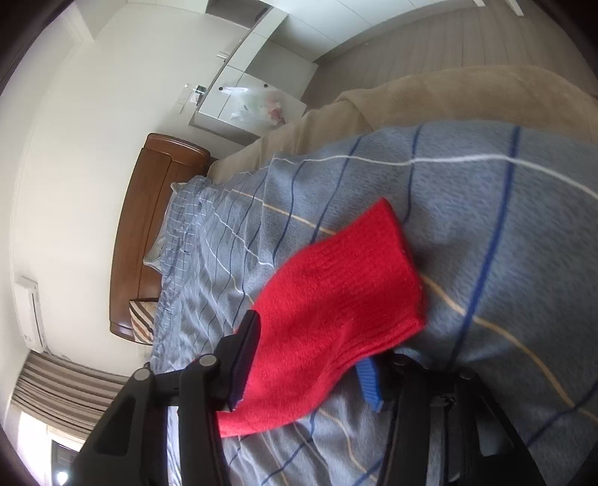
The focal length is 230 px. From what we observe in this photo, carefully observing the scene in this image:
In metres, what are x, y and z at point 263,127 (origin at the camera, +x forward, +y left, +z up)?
(1.308, 0.249, 0.837)

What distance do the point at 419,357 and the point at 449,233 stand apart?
0.170ft

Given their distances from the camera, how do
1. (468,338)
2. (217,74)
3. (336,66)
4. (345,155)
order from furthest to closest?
(336,66), (217,74), (345,155), (468,338)

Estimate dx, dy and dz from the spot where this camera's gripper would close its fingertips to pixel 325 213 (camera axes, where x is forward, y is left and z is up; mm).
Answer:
(16, -14, 64)

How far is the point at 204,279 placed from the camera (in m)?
0.44

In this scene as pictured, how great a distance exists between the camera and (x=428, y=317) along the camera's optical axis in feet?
0.25

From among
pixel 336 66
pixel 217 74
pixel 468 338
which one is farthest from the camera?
pixel 336 66

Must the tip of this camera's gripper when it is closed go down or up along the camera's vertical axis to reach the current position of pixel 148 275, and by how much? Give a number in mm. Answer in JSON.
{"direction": "down", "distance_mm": 114}

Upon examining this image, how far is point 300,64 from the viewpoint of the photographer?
63.79 inches

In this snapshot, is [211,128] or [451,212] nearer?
[451,212]

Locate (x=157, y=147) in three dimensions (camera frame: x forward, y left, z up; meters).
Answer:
(1.309, 1.065, 0.801)

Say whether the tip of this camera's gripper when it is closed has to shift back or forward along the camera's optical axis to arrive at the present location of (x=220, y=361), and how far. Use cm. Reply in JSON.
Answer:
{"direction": "back", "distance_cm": 5.8}

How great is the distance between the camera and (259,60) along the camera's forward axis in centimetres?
145.4

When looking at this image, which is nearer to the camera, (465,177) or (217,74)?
(465,177)

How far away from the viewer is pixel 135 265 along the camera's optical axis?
1466 millimetres

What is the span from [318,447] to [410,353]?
0.294 feet

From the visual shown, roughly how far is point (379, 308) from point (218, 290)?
0.25 m

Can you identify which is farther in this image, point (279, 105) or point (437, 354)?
point (279, 105)

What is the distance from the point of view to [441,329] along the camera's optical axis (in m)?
0.07

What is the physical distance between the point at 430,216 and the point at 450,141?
1.57 inches

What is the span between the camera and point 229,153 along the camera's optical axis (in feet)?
5.49

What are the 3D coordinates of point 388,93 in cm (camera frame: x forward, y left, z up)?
(17.3, -8.5, 16.1)

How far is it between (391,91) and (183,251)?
1.08 m

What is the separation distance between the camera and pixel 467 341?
0.203 ft

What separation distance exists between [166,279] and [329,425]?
148.0 centimetres

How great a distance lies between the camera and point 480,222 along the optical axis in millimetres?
67

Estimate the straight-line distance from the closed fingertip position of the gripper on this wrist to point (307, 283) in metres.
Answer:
0.03
